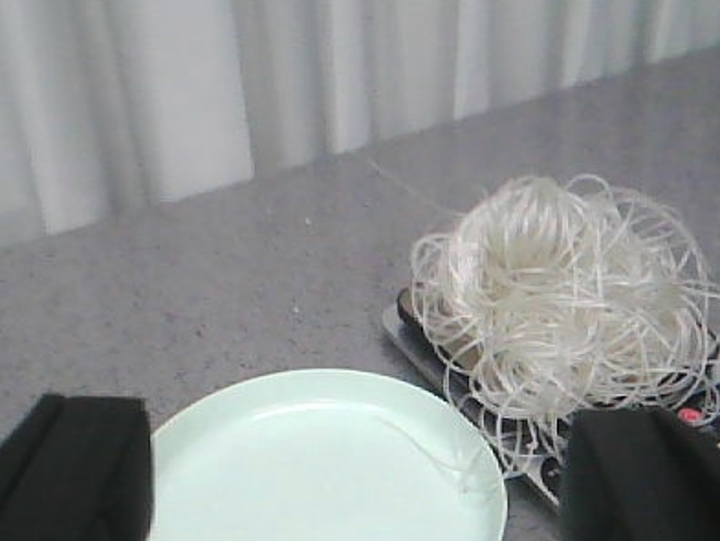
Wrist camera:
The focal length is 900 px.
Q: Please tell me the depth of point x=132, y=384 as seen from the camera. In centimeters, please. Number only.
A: 53.6
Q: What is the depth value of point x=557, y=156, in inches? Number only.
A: 30.8
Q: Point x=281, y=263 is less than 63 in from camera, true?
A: Yes.
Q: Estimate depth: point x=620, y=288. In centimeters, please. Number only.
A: 43.4
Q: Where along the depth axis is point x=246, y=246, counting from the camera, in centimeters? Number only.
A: 67.5
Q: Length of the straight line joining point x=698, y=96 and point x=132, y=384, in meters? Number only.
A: 0.626
